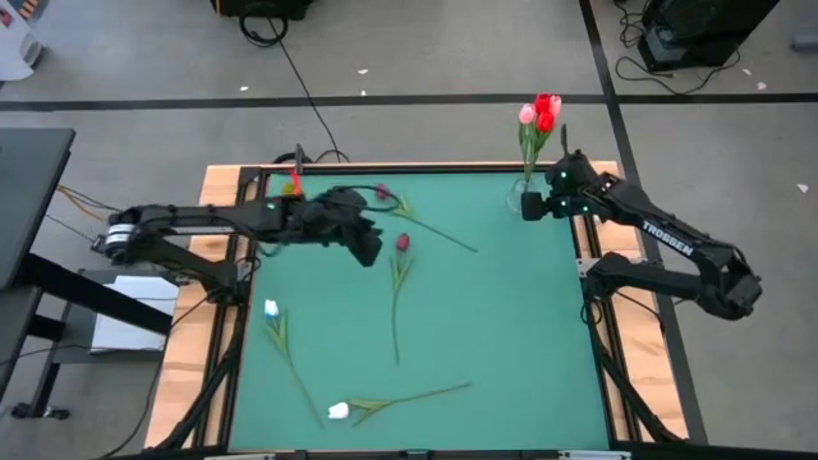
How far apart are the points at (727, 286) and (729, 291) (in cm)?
1.3
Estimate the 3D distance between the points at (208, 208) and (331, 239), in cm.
21.7
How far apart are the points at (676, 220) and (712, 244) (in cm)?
6.7
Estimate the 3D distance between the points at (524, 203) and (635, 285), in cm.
29.0
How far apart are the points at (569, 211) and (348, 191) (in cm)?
47.3
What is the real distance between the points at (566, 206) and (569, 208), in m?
0.008
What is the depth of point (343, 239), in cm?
79.8
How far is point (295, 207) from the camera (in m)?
0.70
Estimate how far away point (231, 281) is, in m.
0.91
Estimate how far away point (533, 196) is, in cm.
89.9
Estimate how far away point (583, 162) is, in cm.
79.2
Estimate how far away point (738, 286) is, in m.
0.69
